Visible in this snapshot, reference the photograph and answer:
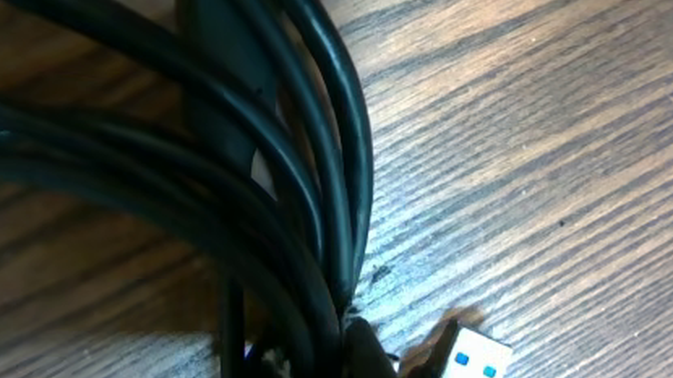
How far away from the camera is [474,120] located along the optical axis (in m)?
0.099

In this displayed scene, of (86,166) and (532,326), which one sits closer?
(86,166)

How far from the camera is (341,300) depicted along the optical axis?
95 millimetres

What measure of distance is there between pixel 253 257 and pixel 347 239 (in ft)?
0.056

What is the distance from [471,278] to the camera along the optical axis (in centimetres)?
11.2

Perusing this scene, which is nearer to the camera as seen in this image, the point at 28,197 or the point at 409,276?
the point at 28,197

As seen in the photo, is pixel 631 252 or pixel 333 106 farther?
pixel 631 252

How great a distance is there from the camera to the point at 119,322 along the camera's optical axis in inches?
3.64

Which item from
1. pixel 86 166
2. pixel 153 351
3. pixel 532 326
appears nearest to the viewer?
pixel 86 166

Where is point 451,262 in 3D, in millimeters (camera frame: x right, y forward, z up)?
(23, 109, -15)

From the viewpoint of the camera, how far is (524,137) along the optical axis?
10.3 cm

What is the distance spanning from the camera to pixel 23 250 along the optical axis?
8.4 cm

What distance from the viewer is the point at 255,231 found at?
0.282ft

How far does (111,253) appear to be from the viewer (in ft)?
0.288

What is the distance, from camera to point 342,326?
97mm

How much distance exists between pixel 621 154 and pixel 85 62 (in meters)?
0.105

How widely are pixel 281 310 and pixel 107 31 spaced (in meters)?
0.049

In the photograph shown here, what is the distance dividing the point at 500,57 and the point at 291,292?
5.6 cm

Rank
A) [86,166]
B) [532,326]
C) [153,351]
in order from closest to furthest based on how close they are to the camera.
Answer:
[86,166] < [153,351] < [532,326]

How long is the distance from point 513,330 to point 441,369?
0.063ft

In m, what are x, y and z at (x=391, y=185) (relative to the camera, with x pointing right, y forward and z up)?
(0.010, 0.099, 0.001)

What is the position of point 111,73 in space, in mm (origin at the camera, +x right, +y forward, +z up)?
(-34, 78, 17)

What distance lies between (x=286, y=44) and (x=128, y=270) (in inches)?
1.82
